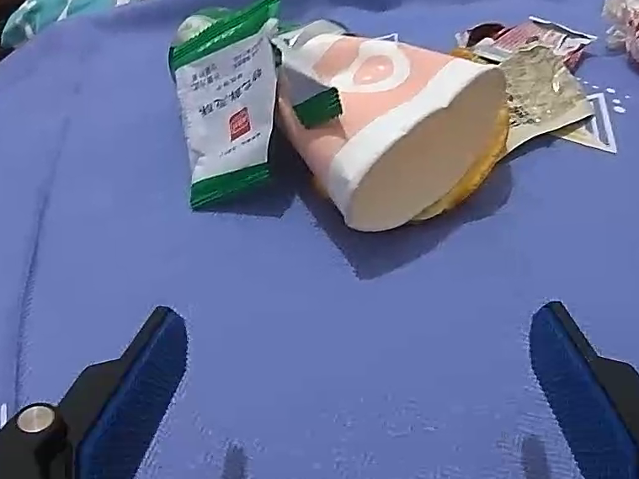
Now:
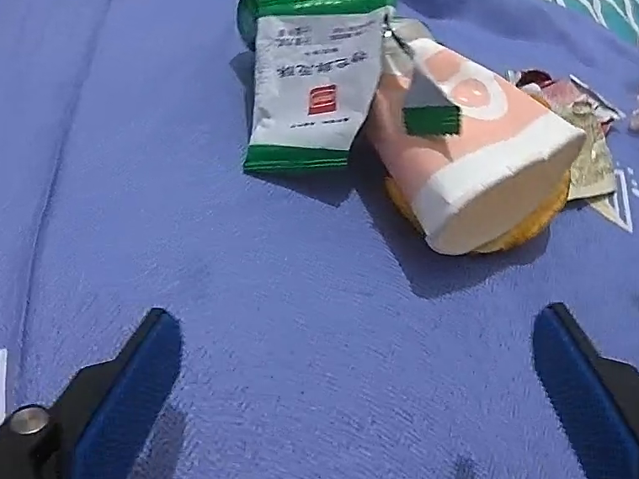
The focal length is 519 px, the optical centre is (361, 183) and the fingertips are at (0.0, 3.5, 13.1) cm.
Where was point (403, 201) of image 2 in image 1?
[326, 192]
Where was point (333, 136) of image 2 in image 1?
[252, 153]
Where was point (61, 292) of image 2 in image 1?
[44, 349]
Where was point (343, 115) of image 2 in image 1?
[255, 131]
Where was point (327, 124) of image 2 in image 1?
[245, 144]
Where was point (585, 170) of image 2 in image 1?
[549, 104]
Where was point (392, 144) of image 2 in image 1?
[299, 142]
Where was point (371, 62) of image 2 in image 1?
[267, 75]
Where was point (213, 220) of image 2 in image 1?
[172, 257]
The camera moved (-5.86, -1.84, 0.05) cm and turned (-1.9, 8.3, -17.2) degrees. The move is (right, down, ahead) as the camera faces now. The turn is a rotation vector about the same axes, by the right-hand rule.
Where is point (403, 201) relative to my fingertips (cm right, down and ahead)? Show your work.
Match in image 1: (326, 192)
Lens distortion: small
Corrected for the turn = (326, 192) rotated by (1.9, -8.3, 17.2) degrees = (252, 153)
Shift in x = 252 - 403 = -151 px
Pixels from centre = 252 - 361 = -109 px
Depth = (focal length · move right - pixels from centre · move ahead) / shift = (519 · (-5.86) - (-109) · 0.05) / (-151) = (-3041.34 - (-5.45)) / (-151) = -3035.89 / (-151) = 20.1 cm
Right of the camera = (x - centre x) · depth / focal length = (403 - 361) · 20.1 / 519 = 1.6 cm
Down from the camera = (y - centre y) · depth / focal length = (201 - 183) · 20.1 / 519 = 0.7 cm
Offset = (right, down, depth) - fingertips = (1.6, 0.7, 20.1) - (0.0, 3.5, 13.1) = (1.6, -2.8, 7.0) cm
Would closing now pinch that exact spot? no
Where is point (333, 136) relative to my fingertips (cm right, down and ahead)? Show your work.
Match in image 1: (252, 153)
Lens distortion: small
Corrected for the turn = (252, 153) rotated by (1.9, -8.3, 17.2) degrees = (188, 91)
Shift in x = 188 - 333 = -145 px
Pixels from centre = 188 - 361 = -173 px
Depth = (focal length · move right - pixels from centre · move ahead) / shift = (519 · (-5.86) - (-173) · 0.05) / (-145) = (-3041.34 - (-8.65)) / (-145) = -3032.69 / (-145) = 20.9 cm
Right of the camera = (x - centre x) · depth / focal length = (333 - 361) · 20.9 / 519 = -1.1 cm
Down from the camera = (y - centre y) · depth / focal length = (136 - 183) · 20.9 / 519 = -1.9 cm
Offset = (right, down, depth) - fingertips = (-1.1, -1.9, 20.9) - (0.0, 3.5, 13.1) = (-1.1, -5.4, 7.8) cm
Would closing now pinch that exact spot? no
